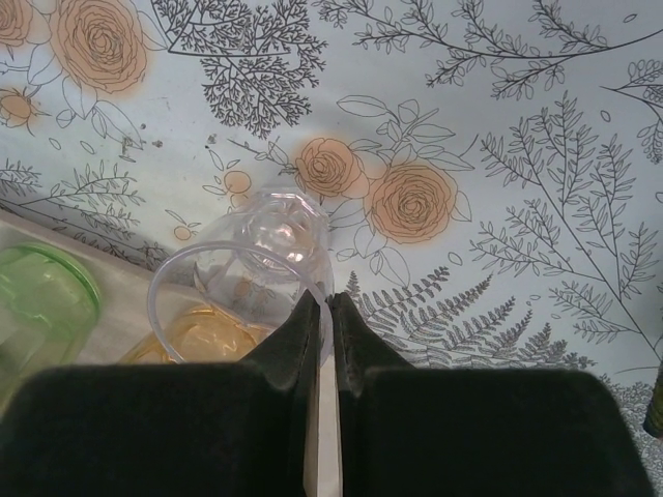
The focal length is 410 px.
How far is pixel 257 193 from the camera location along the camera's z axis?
0.190 m

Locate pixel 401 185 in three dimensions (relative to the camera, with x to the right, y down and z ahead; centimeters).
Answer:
(3.0, -2.7, 18.2)

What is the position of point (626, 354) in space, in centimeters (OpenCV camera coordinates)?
(15.5, 5.7, 21.3)

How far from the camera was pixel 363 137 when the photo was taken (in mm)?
173

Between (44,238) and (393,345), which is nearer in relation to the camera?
(393,345)

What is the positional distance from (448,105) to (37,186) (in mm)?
198

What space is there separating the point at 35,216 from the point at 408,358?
0.213 m

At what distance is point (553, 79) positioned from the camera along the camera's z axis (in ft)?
0.510

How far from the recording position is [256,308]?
0.697 feet

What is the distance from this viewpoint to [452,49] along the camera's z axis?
15.4 centimetres

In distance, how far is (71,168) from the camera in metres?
0.193

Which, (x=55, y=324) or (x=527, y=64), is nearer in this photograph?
(x=527, y=64)

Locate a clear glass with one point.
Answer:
(242, 269)

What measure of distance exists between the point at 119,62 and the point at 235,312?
4.95 inches

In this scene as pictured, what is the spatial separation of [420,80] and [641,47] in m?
0.080

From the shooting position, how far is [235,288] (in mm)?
209

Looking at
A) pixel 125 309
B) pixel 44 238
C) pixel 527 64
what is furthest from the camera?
pixel 125 309

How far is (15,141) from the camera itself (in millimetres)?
189
